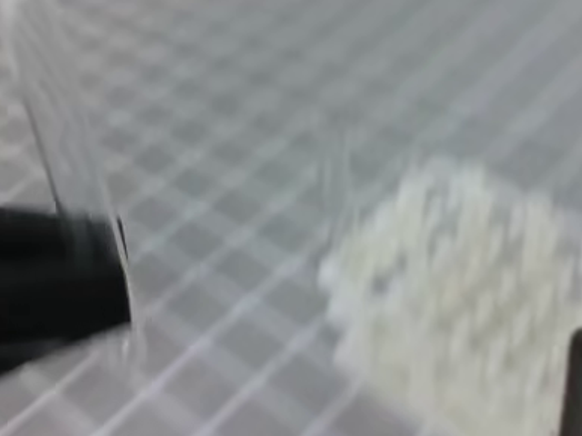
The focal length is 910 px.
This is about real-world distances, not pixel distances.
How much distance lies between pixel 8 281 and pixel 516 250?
0.30 meters

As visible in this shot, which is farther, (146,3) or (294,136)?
(146,3)

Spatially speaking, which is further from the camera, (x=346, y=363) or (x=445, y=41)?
(x=445, y=41)

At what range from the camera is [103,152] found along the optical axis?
70.9 centimetres

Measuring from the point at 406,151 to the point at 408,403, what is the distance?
21.4cm

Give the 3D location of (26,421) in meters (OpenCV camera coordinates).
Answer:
(-0.150, 0.116, 0.522)

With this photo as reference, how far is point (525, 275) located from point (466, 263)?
0.101ft

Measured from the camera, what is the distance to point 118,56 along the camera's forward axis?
2.672ft

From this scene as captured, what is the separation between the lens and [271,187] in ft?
2.10

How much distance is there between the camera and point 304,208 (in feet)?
2.02

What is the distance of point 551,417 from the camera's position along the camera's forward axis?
0.42m

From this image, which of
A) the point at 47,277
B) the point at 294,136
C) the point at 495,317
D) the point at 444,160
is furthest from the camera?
the point at 294,136

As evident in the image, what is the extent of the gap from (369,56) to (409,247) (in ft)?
0.92

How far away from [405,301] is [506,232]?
6.8 cm

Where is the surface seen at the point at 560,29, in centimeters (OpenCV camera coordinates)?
(20.9, -14.7, 71.3)

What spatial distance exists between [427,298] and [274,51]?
36.1cm

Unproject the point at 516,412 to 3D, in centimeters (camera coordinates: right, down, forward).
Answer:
(10.6, 9.2, 43.7)

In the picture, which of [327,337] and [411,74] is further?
[411,74]

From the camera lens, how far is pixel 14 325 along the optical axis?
24.5 cm

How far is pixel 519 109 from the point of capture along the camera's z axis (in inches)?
25.65

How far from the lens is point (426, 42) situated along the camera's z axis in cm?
73.5

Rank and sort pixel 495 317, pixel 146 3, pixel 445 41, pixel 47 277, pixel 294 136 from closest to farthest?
pixel 47 277, pixel 495 317, pixel 294 136, pixel 445 41, pixel 146 3

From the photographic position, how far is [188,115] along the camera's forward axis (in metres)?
0.72
